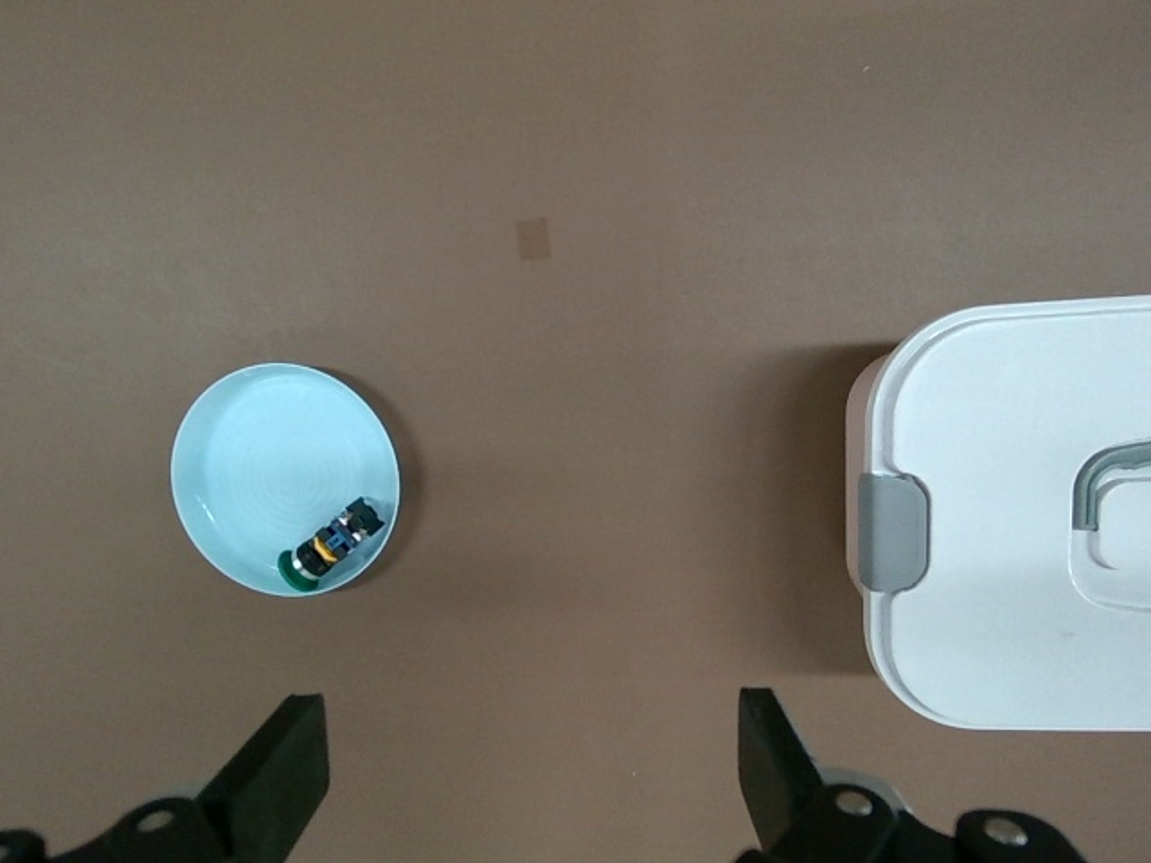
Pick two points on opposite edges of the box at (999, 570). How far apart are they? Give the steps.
Real size ≈ 23.2 cm
Opposite edges: (999, 306), (999, 729)
Apparent size = 729 - 306 = 423 px
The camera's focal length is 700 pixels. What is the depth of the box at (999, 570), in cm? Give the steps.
Distance from the camera = focal length * real size / apparent size = 700 * 23.2 / 423 = 38.4 cm
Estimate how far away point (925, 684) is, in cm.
38.4
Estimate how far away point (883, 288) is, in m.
0.50
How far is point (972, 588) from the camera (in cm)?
37.6
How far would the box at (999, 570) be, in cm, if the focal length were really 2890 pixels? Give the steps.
Distance from the camera = focal length * real size / apparent size = 2890 * 23.2 / 423 = 158.5 cm
